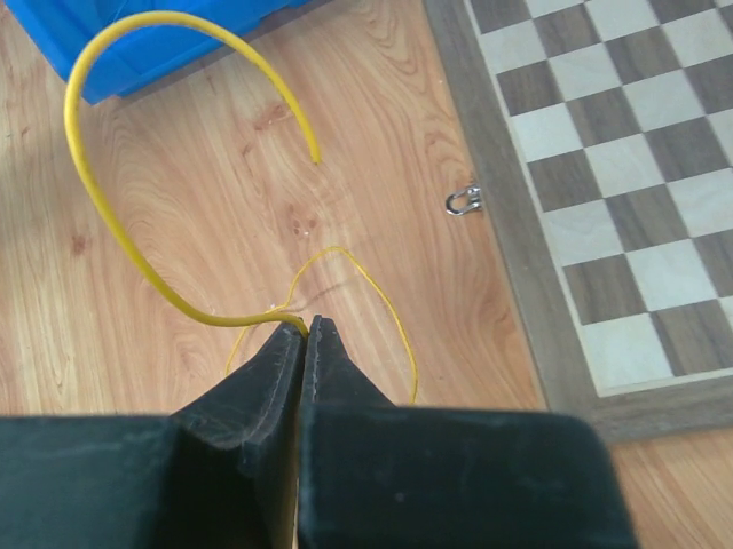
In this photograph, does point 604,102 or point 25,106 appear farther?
point 25,106

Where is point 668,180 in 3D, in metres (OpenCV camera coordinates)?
(0.151, -0.047, 0.259)

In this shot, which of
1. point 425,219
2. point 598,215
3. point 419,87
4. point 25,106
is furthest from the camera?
point 25,106

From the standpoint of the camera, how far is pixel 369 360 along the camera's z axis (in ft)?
0.93

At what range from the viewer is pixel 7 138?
0.38 metres

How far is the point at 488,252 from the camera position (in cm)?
29.0

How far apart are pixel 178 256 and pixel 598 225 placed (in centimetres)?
25.3

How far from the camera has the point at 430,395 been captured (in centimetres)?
27.1

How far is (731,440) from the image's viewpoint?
0.24 meters

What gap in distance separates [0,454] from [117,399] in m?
0.31

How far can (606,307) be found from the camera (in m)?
0.25

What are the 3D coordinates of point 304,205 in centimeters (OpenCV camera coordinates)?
(-4.1, -4.5, 31.8)

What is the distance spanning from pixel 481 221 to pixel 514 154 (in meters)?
0.04

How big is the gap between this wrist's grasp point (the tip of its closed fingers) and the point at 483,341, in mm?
153

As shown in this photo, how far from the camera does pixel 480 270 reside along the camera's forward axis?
28.7 centimetres

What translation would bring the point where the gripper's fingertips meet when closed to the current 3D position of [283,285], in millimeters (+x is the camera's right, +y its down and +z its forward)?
(-33, -10, 156)

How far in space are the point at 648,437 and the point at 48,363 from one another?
353 mm

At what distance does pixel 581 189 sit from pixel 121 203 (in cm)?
30.1

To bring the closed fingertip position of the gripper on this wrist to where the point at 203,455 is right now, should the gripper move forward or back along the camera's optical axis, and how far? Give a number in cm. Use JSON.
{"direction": "back", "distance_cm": 10.6}

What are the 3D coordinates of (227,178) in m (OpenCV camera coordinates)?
(-0.097, -0.067, 0.335)

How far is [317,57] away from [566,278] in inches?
9.05

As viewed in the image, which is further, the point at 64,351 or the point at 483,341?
the point at 64,351

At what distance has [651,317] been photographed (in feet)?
0.79

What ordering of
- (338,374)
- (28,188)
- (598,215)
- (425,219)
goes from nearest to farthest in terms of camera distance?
(338,374), (598,215), (425,219), (28,188)

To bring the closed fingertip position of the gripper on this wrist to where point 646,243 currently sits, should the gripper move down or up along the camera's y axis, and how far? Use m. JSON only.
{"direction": "up", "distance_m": 0.033}

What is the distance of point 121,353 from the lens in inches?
12.17

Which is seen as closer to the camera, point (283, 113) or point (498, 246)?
point (498, 246)
